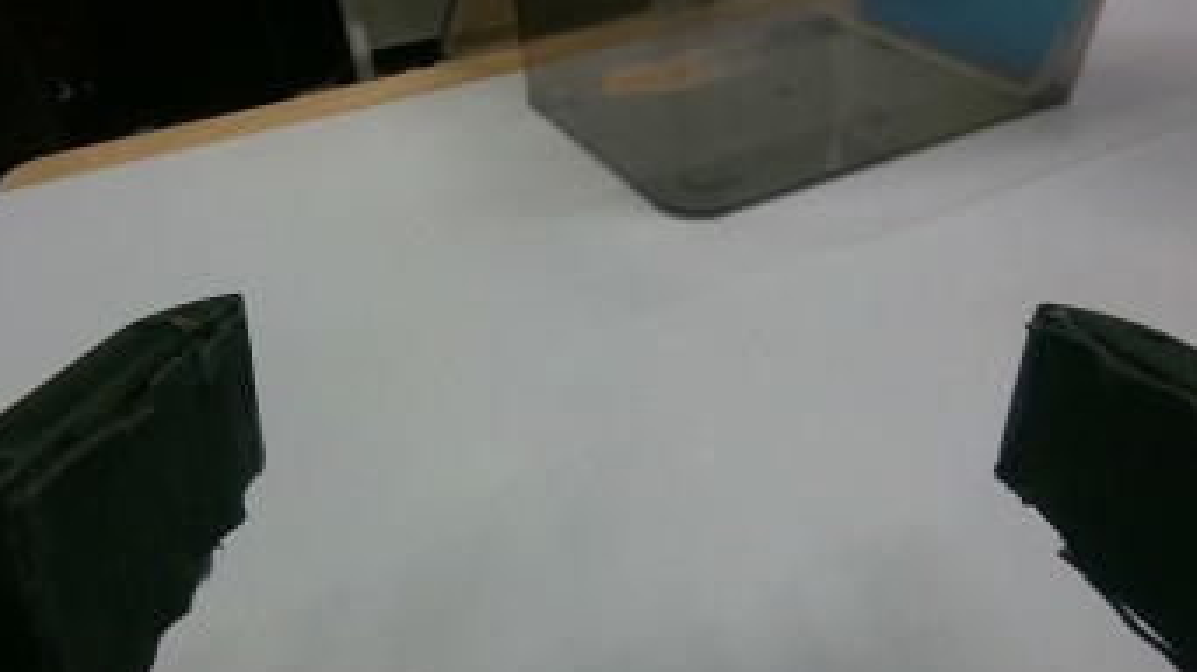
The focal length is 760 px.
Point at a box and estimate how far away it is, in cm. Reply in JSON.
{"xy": [778, 29], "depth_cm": 26.2}
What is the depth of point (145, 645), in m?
0.07
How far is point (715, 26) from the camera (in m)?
0.25
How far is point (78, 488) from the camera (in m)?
0.06
